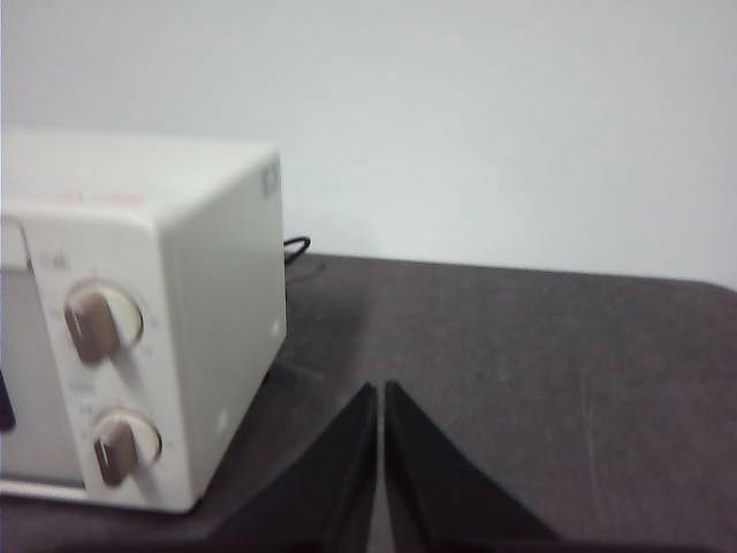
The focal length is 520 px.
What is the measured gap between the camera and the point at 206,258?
279 mm

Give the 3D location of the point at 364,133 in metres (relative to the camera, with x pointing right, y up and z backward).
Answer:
(-0.017, 0.185, -0.675)

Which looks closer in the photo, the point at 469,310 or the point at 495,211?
the point at 469,310

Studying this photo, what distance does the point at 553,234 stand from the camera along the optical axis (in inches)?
28.05

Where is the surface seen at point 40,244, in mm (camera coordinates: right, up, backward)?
(-153, 14, -237)

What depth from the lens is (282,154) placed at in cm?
69.5

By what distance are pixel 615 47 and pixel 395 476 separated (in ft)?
2.160

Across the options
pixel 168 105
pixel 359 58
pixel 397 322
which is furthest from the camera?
pixel 168 105

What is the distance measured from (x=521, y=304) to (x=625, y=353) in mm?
131

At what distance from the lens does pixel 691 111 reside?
638mm

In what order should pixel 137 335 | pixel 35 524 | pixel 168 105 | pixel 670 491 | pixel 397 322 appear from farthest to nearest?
pixel 168 105 → pixel 397 322 → pixel 670 491 → pixel 35 524 → pixel 137 335

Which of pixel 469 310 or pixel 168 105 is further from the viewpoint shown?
pixel 168 105

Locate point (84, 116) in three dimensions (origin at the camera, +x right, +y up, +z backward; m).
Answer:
(-0.390, 0.210, -0.694)

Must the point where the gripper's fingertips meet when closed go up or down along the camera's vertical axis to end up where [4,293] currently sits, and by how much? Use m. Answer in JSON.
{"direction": "up", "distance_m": 0.021}

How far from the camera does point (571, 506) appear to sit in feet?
1.150

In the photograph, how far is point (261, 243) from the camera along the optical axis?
0.375 meters

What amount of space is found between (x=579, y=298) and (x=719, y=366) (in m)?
0.171

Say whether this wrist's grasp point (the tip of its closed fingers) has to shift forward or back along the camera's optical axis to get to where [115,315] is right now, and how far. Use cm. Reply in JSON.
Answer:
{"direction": "forward", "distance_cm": 12.3}

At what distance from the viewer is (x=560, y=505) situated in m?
0.351

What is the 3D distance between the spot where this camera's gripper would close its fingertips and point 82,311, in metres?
0.170

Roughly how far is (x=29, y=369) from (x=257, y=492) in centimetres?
16.0

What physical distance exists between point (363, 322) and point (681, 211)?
451 mm

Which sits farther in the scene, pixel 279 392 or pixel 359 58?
pixel 359 58

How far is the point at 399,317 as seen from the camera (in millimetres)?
588

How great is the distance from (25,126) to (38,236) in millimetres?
599

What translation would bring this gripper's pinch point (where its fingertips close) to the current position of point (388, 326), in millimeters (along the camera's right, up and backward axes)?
(11, -27, -444)

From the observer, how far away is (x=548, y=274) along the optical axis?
2.383 feet
